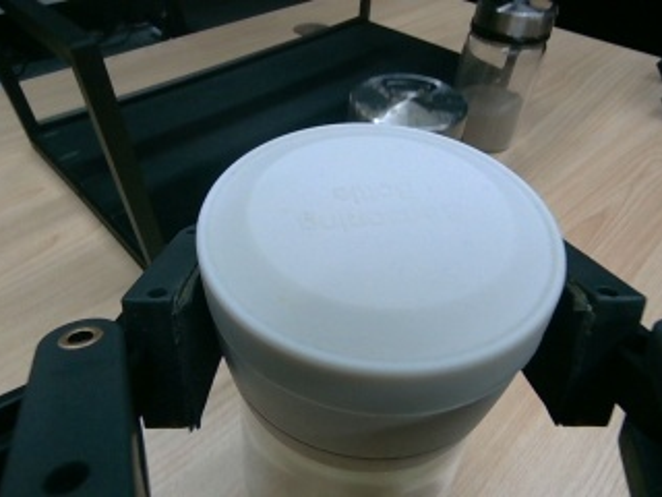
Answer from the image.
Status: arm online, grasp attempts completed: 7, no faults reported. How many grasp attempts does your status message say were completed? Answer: The status message says 7 grasp attempts were completed.
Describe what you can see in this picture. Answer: A black gripper has its jaws around a white-lidded container above a light wood table, with a black-framed rack, a shiny metal lid and a clear glass shaker behind it.
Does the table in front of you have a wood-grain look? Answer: Yes, light wood grain
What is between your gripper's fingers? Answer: A container with a white lid
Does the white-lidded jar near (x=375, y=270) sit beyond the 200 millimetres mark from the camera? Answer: Nope.
